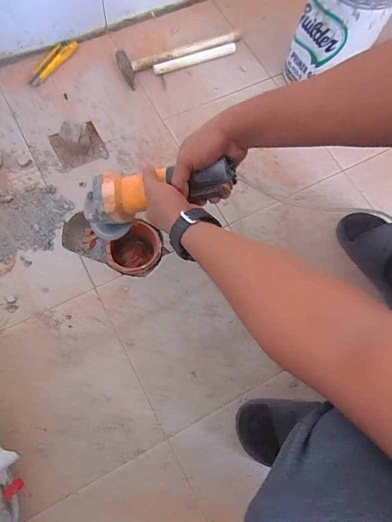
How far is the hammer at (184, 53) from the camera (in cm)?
74.2
